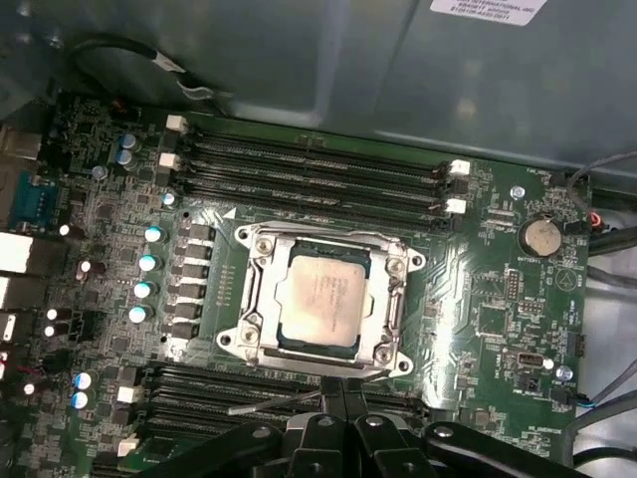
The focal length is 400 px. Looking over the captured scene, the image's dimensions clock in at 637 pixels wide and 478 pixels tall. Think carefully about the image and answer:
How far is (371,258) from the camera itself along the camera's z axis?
20.6 centimetres

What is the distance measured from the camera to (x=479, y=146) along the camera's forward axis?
0.212 metres

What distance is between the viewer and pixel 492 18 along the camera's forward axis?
11.8 centimetres

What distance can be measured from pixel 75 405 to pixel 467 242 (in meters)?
0.217

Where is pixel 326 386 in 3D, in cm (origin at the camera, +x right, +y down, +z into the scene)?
(0.4, 5.3, 14.6)

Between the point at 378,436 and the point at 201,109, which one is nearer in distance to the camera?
the point at 378,436

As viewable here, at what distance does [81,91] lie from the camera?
0.691 ft

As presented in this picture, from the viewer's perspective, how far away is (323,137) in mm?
218

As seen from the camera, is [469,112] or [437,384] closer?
[469,112]

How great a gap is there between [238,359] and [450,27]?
17.3cm

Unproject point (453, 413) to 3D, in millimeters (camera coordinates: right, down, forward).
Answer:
(72, 89, 205)

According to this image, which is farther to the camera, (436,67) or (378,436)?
(436,67)

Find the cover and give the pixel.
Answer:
[390, 304]

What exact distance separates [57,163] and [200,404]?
143mm

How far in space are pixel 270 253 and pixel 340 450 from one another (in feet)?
0.399

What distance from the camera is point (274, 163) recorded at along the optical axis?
21.2 cm

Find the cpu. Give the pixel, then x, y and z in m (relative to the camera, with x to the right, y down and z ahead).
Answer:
[323, 300], at (0.004, 0.029, 0.201)

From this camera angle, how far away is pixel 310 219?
0.699ft

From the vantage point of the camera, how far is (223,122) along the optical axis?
216 mm
